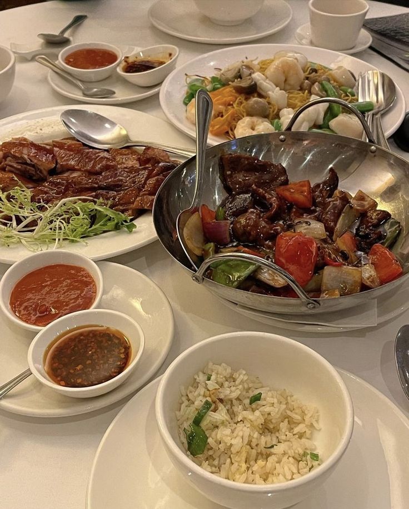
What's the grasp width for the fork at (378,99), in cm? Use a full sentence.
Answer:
The breadth of the fork at (378,99) is about 2.6 centimetres.
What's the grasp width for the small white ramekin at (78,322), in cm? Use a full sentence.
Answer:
The breadth of the small white ramekin at (78,322) is about 8.6 centimetres.
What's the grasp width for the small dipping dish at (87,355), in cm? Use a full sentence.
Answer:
The breadth of the small dipping dish at (87,355) is about 8.4 centimetres.
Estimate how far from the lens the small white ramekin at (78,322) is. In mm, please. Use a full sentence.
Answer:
The distance from the camera to the small white ramekin at (78,322) is 554 millimetres.
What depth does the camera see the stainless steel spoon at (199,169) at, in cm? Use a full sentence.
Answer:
The estimated depth of the stainless steel spoon at (199,169) from the camera is 63.6 centimetres.
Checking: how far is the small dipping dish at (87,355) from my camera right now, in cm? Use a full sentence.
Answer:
The camera is separated from the small dipping dish at (87,355) by 54.0 centimetres.
